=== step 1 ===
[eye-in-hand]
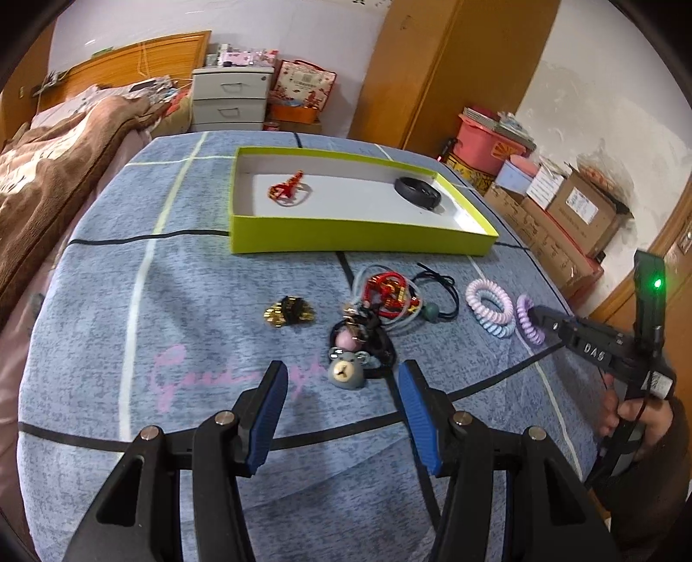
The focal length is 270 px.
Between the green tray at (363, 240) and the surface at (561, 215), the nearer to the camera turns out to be the green tray at (363, 240).
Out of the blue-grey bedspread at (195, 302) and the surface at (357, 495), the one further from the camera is the blue-grey bedspread at (195, 302).
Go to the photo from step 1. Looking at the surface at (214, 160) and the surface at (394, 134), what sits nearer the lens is the surface at (214, 160).
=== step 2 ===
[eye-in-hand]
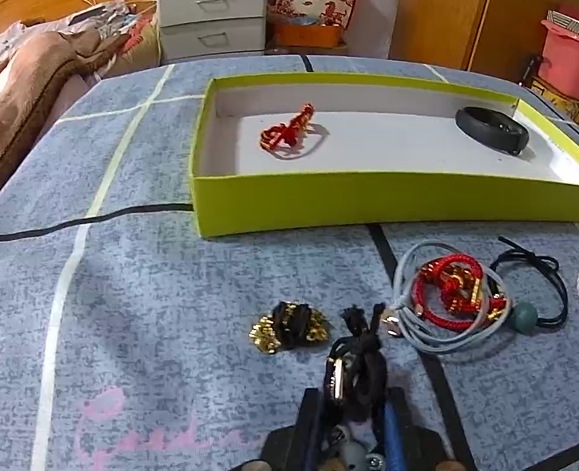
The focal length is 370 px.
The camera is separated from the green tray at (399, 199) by 17.5 cm.
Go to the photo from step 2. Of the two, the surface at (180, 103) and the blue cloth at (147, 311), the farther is the surface at (180, 103).
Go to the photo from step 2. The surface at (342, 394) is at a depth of 10.8 cm.
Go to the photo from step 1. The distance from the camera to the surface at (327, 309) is 17.9 cm.
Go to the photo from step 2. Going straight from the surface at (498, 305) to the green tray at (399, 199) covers 6.9 cm.
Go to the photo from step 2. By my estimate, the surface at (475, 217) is 18.8 cm from the camera.
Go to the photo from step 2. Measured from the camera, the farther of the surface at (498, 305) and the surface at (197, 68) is the surface at (197, 68).
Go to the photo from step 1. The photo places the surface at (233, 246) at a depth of 18.1 cm.
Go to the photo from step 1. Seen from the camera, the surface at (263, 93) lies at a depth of 96.2 cm.
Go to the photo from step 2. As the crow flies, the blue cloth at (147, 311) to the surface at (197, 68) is 33.1 cm.
